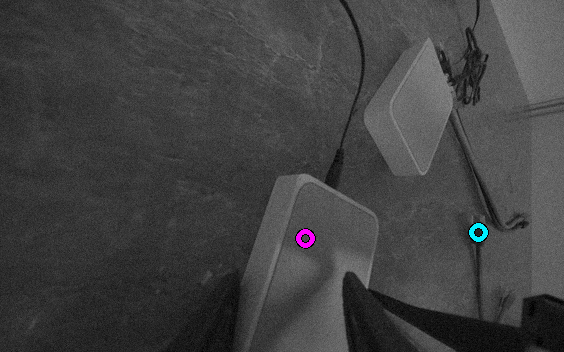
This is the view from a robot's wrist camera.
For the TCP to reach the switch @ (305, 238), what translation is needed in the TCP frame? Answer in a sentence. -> Move 1.0cm to the right, 1.9cm up and 1.1cm forward.
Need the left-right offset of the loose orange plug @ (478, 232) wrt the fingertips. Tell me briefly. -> Close to 26.7cm to the right.
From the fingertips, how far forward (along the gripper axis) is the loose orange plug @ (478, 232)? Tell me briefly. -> Around 14.5cm forward.
